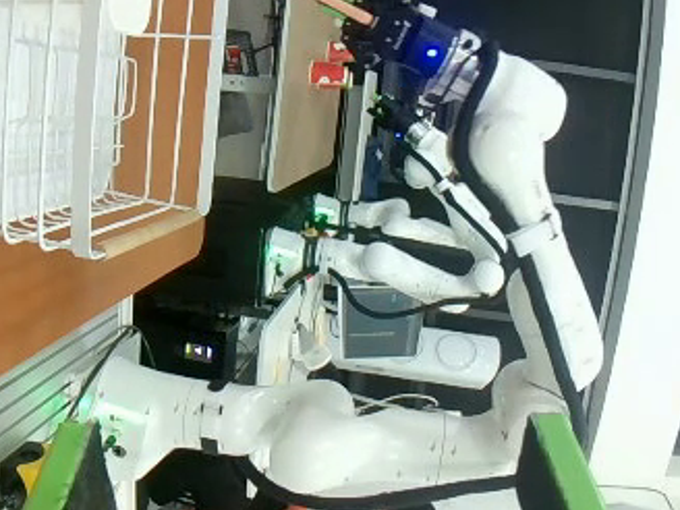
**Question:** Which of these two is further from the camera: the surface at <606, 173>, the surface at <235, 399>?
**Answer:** The surface at <606, 173>

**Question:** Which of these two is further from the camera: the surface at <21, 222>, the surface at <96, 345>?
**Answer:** The surface at <96, 345>

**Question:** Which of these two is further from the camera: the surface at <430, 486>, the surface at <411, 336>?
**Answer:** The surface at <411, 336>

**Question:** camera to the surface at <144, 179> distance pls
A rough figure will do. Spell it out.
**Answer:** Nine hundred ninety-five millimetres

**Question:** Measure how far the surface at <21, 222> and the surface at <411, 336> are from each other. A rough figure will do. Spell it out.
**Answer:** Two thousand two hundred thirty-seven millimetres

